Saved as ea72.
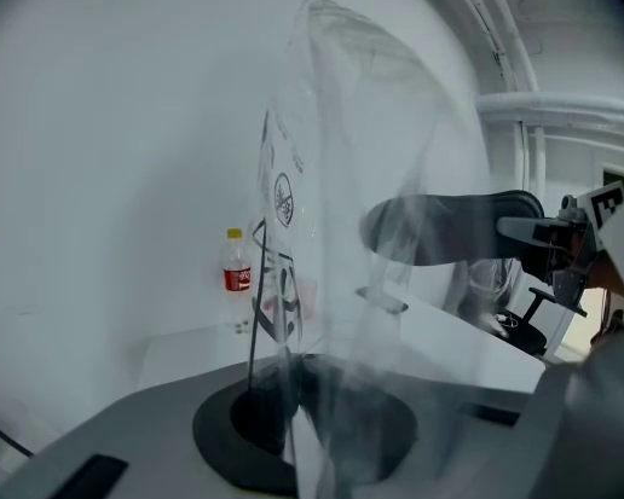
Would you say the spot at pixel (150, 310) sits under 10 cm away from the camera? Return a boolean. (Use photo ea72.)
false
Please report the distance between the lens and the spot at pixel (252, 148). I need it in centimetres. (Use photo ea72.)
Estimated at 34.4 cm.
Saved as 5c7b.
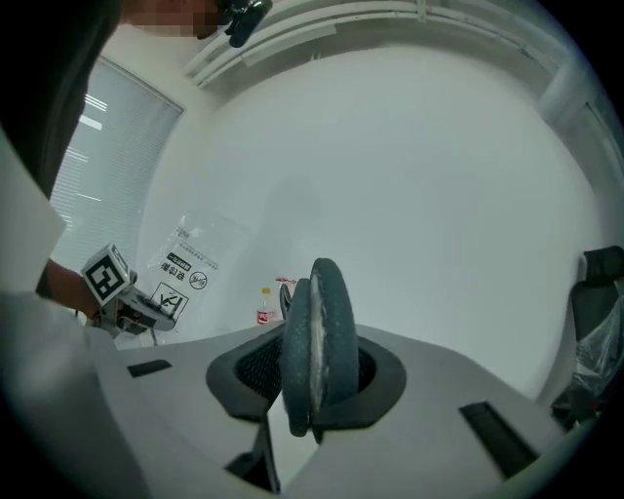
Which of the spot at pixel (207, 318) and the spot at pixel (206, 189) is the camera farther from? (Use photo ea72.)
Probably the spot at pixel (207, 318).
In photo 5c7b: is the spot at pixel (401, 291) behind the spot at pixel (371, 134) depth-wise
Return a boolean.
false
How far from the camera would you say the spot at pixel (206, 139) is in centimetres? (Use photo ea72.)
29.3 cm from the camera.
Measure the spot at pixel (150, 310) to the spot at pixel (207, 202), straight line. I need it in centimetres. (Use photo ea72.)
26.3 cm or so.
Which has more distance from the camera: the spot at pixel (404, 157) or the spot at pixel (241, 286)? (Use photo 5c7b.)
The spot at pixel (241, 286) is farther.
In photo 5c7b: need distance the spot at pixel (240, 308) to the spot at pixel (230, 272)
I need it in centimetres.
I'd say 15.9 cm.
